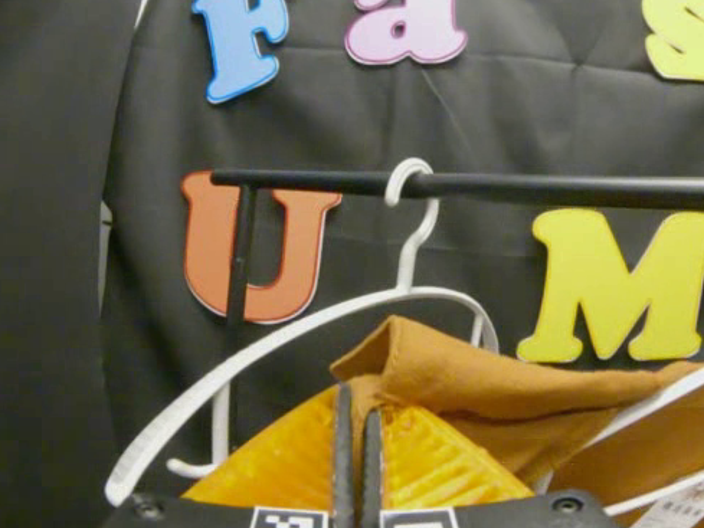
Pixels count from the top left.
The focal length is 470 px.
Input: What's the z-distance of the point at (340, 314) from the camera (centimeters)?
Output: roughly 22.7 cm
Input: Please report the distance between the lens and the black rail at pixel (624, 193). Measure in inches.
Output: roughly 7.3 in
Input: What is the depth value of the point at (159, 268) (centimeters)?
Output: roughly 79.4 cm
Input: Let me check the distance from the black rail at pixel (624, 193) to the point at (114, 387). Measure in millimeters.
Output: roughly 981 mm
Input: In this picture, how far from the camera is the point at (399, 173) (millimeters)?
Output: roughly 258 mm
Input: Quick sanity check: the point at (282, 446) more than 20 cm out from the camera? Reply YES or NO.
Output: NO
